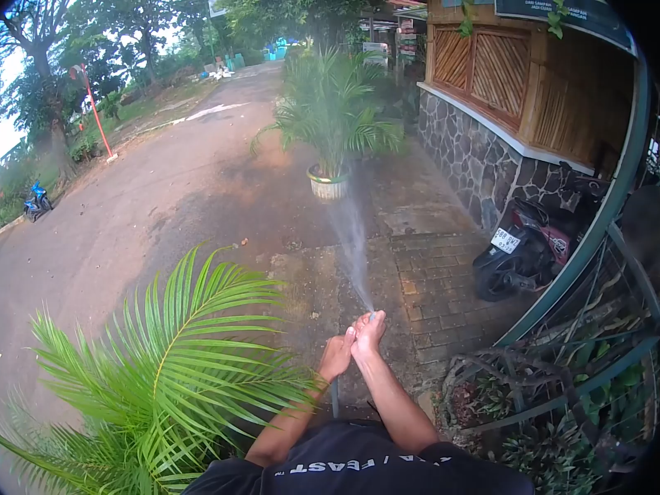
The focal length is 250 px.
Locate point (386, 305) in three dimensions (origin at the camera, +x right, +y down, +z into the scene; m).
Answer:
(0.399, 0.401, 1.716)

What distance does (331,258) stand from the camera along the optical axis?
7.123 ft

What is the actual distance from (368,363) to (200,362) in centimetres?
33.1

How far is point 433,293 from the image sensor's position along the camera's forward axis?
5.559 feet

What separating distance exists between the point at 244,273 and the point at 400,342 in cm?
131.2

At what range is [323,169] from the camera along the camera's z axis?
2.604m

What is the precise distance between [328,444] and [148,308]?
1.343ft

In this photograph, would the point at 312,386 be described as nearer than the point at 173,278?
No

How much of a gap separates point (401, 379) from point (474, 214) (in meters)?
1.833

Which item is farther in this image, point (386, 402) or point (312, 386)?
point (312, 386)

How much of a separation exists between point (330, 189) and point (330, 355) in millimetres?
2209

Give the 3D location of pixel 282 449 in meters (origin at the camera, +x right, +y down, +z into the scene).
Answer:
(-0.084, 0.392, 0.371)

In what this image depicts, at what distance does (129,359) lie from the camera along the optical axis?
1.172 feet

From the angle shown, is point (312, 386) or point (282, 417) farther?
point (312, 386)

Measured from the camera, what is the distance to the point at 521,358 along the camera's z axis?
721 mm

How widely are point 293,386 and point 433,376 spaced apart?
121.9 cm

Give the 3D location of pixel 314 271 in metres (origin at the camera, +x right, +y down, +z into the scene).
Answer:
(-0.126, 0.199, 2.138)

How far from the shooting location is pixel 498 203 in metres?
1.904

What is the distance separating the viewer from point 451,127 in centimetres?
262.8

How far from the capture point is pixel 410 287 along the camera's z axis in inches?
69.51

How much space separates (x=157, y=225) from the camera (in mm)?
2623
